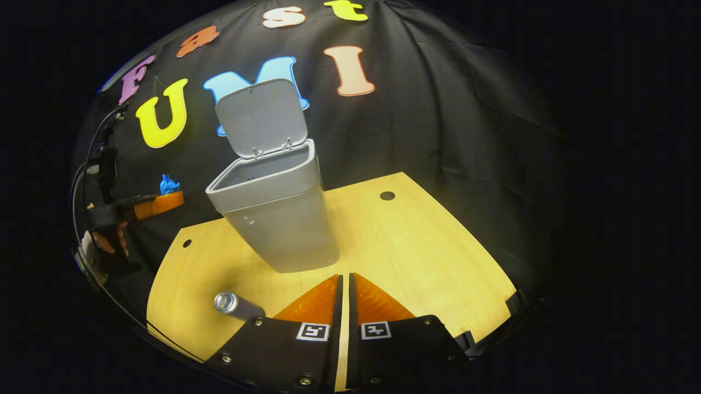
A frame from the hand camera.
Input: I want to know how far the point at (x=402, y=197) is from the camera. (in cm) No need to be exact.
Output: 59 cm
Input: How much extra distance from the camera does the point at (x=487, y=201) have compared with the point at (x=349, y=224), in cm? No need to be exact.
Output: 9 cm
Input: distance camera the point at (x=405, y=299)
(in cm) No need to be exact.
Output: 29 cm
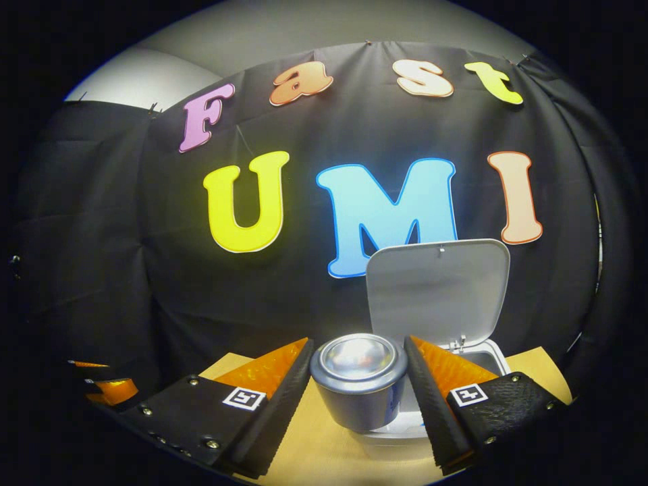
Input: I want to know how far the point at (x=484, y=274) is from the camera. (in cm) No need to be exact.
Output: 20 cm
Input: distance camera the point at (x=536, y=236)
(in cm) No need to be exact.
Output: 35 cm
